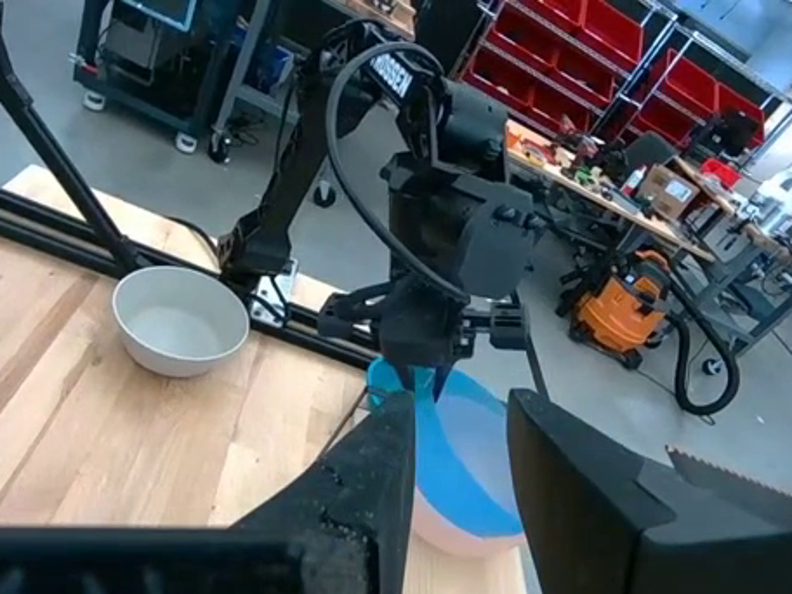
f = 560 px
Query: Up or down in the image: which way must the grey-white bowl @ column 183, row 322 move to reach the light blue bowl @ column 464, row 445?
Result: Down.
Query: For the grey-white bowl @ column 183, row 322, the stationary target, which direction must the light blue bowl @ column 464, row 445 be moved horizontally in the image?
Result: Left.
Query: Does the grey-white bowl @ column 183, row 322 come in wider than 0.088 m? Answer yes or no.
Result: Yes.
